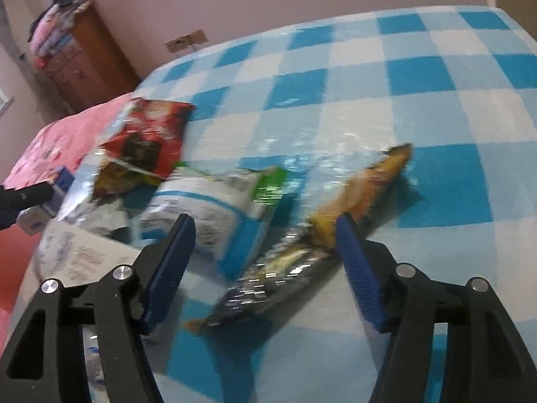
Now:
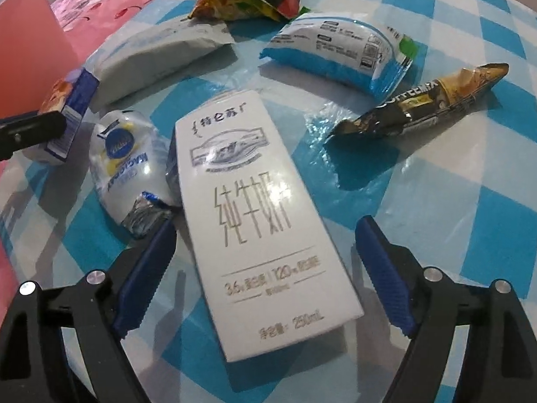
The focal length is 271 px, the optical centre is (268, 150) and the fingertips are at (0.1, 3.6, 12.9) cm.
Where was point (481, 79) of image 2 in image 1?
[373, 186]
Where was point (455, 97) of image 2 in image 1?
[335, 232]
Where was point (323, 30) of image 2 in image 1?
[165, 214]
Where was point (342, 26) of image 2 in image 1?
[180, 205]
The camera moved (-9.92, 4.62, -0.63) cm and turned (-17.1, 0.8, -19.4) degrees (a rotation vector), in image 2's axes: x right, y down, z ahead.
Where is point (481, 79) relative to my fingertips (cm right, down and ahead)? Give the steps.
In image 1: (373, 186)
Lens distortion: too large to triangulate
Depth by eye ≈ 14.1 cm
Right of the camera ≈ 14.9 cm
Down from the camera ≈ -5.0 cm
Offset = (right, down, depth) − fingertips = (14.9, -5.0, 14.1) − (0.1, 3.6, 12.9) = (14.8, -8.6, 1.2) cm
Would the fingertips close on that exact spot? no
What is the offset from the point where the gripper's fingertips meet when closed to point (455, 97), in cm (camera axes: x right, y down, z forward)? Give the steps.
In image 1: (335, 232)
Lens distortion: too large to triangulate
Depth by eye ≈ 14.4 cm
Right of the camera ≈ 12.3 cm
Down from the camera ≈ -3.5 cm
Offset = (right, down, depth) − fingertips = (12.3, -3.5, 14.4) − (0.1, 3.6, 12.9) = (12.2, -7.1, 1.5) cm
Would the fingertips close on that exact spot? no
